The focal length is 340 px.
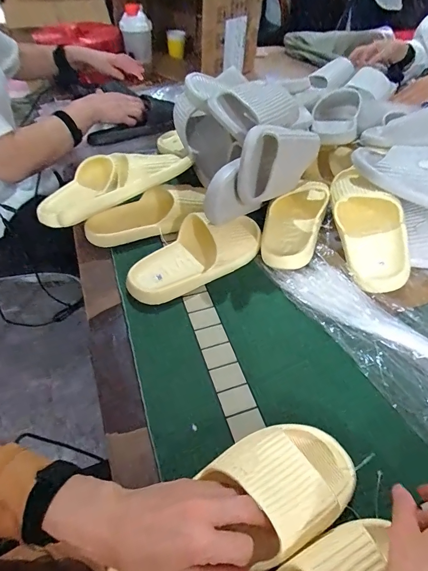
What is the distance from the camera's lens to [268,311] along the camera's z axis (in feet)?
1.590

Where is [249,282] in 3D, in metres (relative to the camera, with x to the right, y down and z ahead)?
(0.054, -0.005, 0.518)

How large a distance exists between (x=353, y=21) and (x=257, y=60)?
139.0cm

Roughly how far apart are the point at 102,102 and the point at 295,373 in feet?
2.244

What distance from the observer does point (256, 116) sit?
20.66 inches

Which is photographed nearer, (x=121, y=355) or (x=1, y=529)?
(x=1, y=529)

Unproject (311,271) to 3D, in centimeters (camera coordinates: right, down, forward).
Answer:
(14.8, -2.0, 52.1)

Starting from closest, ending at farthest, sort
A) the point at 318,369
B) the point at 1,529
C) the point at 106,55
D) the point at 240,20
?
the point at 1,529 < the point at 318,369 < the point at 106,55 < the point at 240,20

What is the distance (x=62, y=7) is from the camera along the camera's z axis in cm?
181.1

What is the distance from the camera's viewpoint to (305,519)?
0.938 feet

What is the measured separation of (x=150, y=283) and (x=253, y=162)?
22.6cm

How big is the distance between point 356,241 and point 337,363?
205 mm

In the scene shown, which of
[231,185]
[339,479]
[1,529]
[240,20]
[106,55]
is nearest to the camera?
[1,529]

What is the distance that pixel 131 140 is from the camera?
77.3cm

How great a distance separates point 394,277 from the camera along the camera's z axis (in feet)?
1.609

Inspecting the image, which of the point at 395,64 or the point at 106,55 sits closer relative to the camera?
the point at 106,55

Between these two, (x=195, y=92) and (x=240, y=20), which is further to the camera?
(x=240, y=20)

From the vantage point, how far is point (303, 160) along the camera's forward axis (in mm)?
522

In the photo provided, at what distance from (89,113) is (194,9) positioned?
58.4 cm

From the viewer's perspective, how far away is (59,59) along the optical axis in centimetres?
84.6

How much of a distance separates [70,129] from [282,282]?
22.31 inches

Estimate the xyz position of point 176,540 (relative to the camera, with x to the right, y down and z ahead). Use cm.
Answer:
(-2.8, 19.4, 26.3)

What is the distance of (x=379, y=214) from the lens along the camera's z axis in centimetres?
56.5
